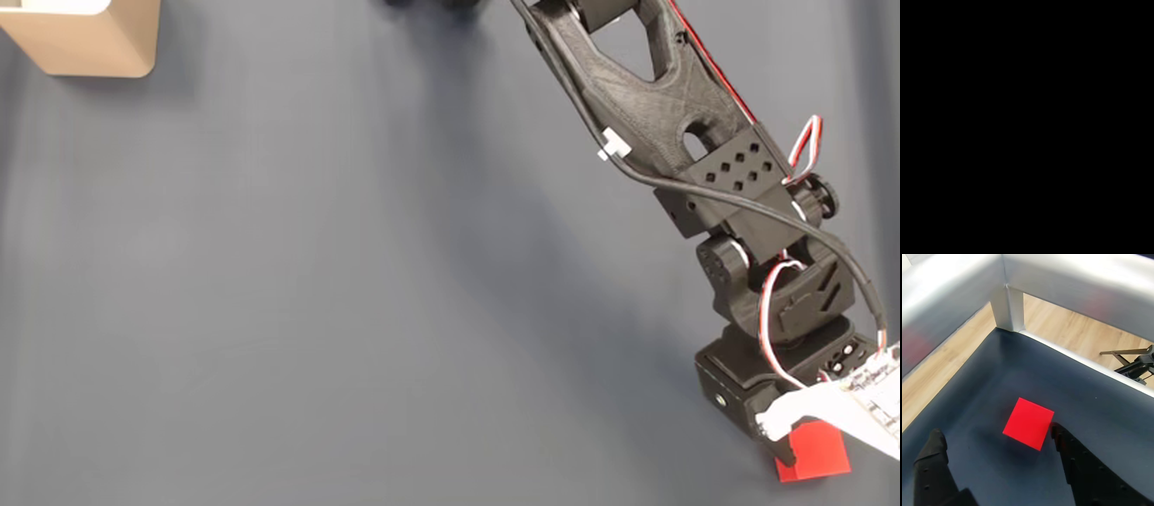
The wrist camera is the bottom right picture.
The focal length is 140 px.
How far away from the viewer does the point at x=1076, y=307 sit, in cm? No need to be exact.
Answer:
around 10 centimetres
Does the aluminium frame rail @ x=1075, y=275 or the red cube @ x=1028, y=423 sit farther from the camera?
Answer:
the red cube
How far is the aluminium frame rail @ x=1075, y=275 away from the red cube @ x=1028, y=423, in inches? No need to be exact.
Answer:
around 4 inches
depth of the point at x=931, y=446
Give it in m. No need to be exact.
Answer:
around 0.09 metres
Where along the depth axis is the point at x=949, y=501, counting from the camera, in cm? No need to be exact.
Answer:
around 6 centimetres
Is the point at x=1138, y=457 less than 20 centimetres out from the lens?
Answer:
yes
